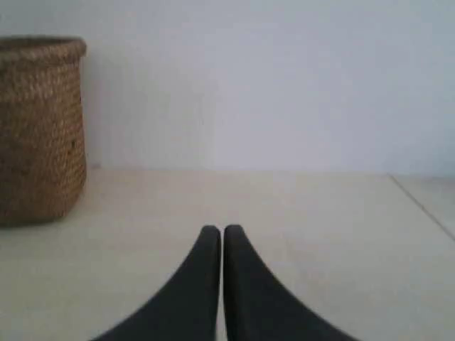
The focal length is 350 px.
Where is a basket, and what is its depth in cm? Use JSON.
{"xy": [39, 128], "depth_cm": 46.5}
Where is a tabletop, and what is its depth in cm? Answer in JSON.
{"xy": [423, 206], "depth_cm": 60.0}
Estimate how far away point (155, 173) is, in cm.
68.5
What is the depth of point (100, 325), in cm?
35.6
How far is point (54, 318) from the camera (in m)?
0.362
